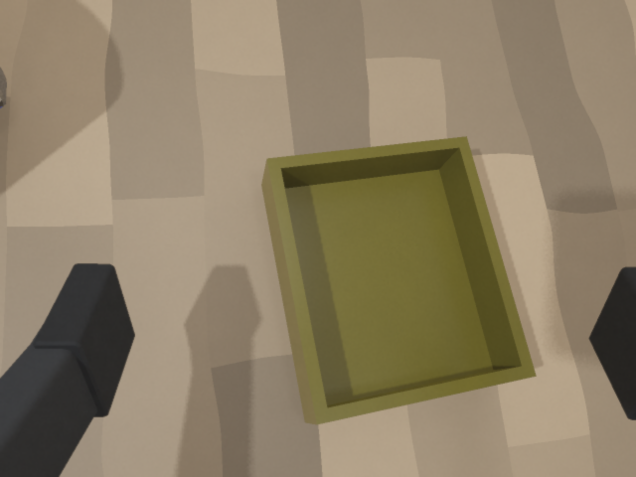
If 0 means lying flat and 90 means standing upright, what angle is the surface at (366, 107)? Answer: Approx. 0 degrees.
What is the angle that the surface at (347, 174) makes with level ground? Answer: Approx. 90 degrees.
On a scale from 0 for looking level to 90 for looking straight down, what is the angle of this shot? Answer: Approx. 71 degrees.
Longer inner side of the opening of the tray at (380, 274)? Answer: Approx. 7 cm.
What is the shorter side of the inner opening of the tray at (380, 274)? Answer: Approx. 6 cm.
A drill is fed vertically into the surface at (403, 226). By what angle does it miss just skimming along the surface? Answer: Approx. 90 degrees.
